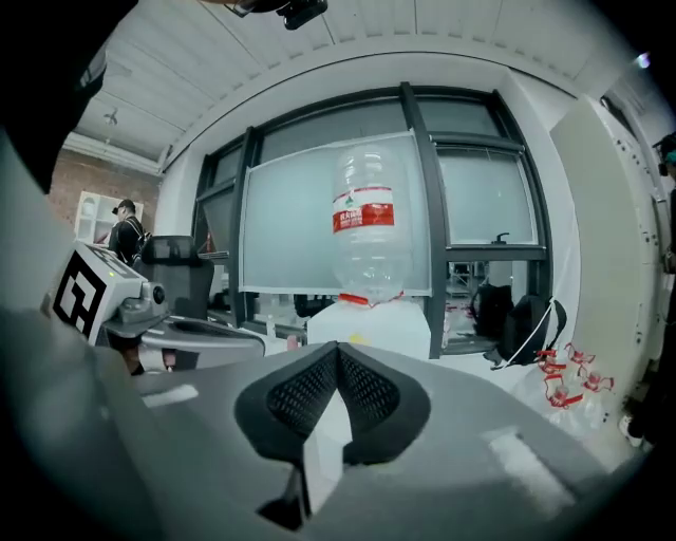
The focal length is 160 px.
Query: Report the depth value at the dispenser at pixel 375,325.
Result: Around 32.8 centimetres.
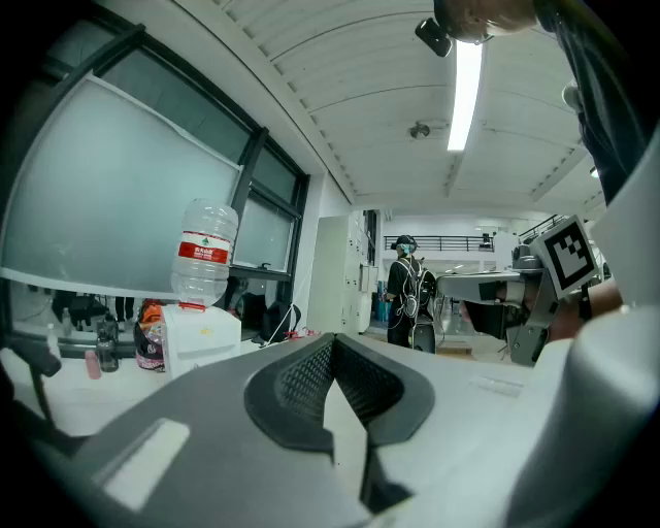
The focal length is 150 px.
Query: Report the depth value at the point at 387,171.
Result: Around 217.1 centimetres.
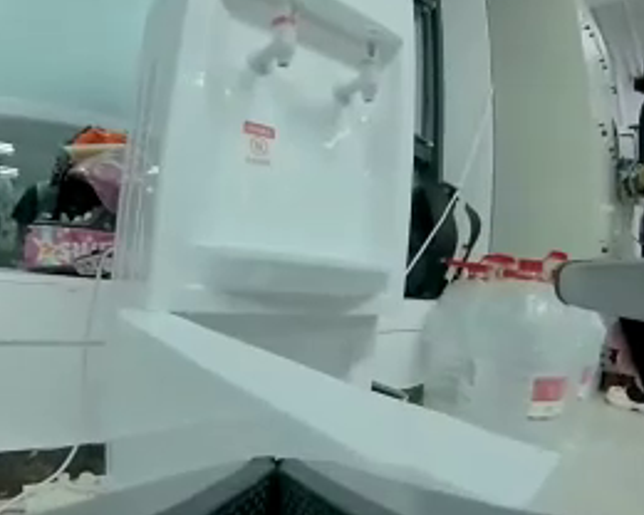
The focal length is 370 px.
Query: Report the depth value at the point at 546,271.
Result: Around 86.6 centimetres.
